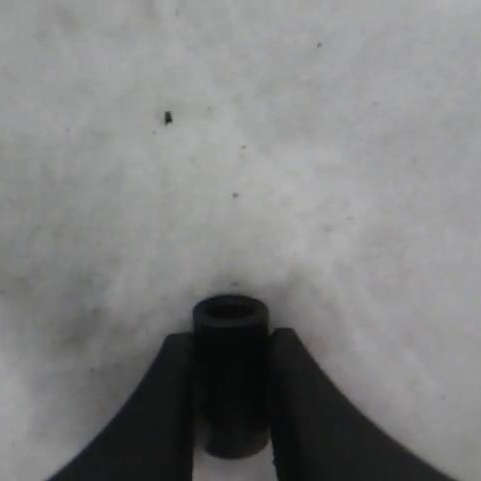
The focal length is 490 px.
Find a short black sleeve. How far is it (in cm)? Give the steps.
Location: (231, 376)
Edge pixels: (230, 295), (230, 458)
Size in the image = 458 - 295 = 163 px
Physical size ≈ 3.7 cm
Depth = focal length · physical size / size in the image = 490 · 3.7 / 163 = 11.1 cm
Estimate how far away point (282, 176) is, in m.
0.122
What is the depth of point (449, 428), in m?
0.145
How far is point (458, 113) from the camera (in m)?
0.122
